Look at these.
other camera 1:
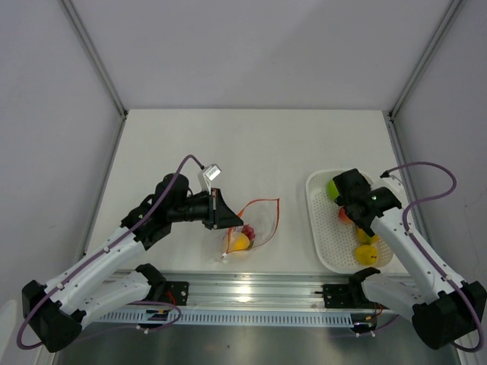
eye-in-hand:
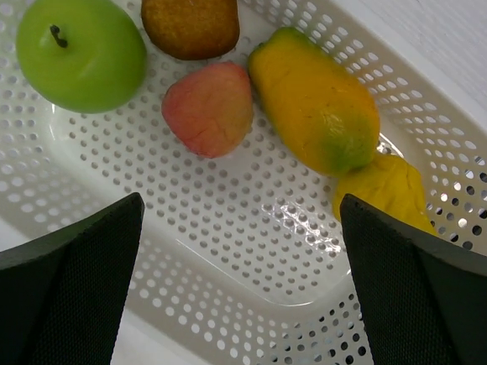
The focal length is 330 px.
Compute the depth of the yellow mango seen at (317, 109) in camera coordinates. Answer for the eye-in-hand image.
20.0 cm
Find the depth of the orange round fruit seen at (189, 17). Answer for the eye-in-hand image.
21.2 cm
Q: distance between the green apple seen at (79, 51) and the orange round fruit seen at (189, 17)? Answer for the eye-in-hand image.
7.1 cm
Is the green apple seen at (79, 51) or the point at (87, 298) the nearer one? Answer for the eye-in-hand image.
the point at (87, 298)
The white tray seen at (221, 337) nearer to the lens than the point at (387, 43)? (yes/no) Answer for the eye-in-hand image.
no
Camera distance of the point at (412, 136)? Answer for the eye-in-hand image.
25.1 cm
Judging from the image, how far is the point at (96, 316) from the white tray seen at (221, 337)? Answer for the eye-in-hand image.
16.4 cm
